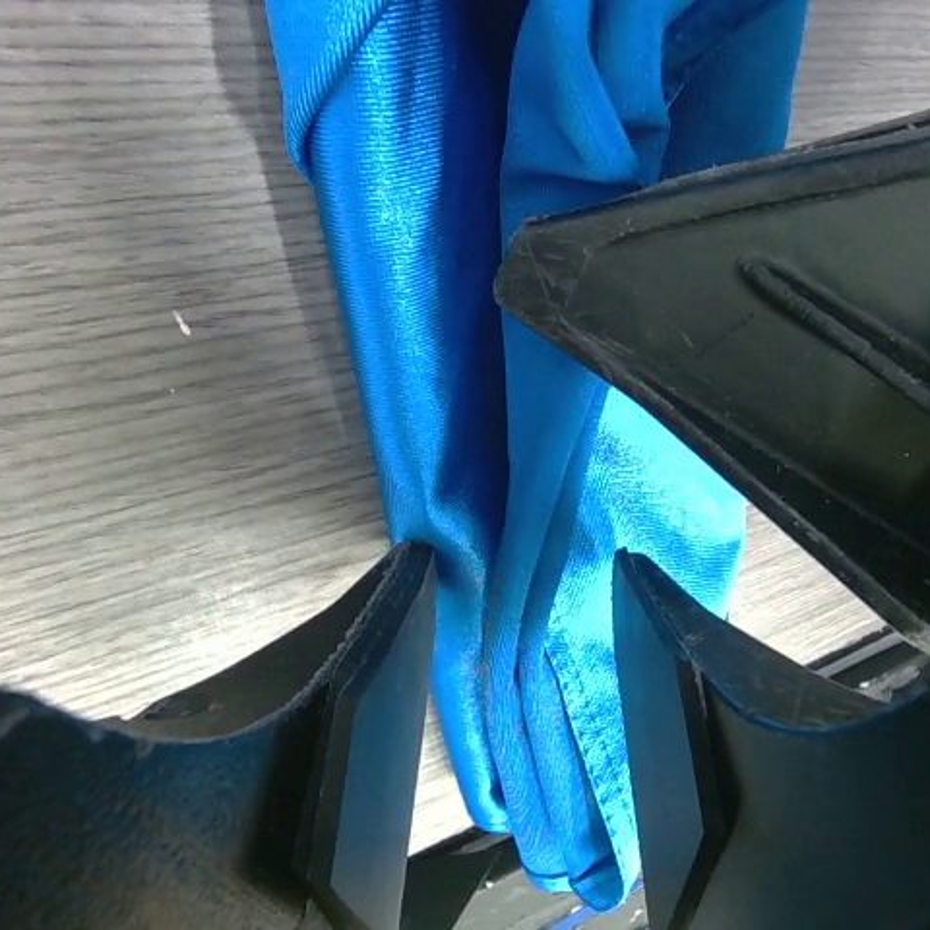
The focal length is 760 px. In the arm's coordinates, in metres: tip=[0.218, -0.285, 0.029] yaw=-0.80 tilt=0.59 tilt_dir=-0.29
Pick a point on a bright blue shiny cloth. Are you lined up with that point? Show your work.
Bright blue shiny cloth: pixel (440, 126)
Going straight down, the gripper lands at: (521, 562)
Gap right in the image ≈ -0.009 m
Gap up in the image ≈ 0.078 m
Image right, in the arm's axes = (cos(yaw), sin(yaw)) = (cos(-0.80), sin(-0.80)) = (0.697, -0.717)
Image up, in the arm's axes = (-sin(yaw), cos(yaw)) = (0.717, 0.697)
Move = gap right · image right + gap up · image up = -0.009 · (0.697, -0.717) + 0.078 · (0.717, 0.697) = (0.050, 0.061) m
Target = tip + move = (0.218, -0.285) + (0.050, 0.061) = (0.268, -0.224) m
Distance to move = √(0.050² + 0.061²) = 0.079 m
Lined up (within 0.02 m)? 0.079 ≥ 0.02, so no
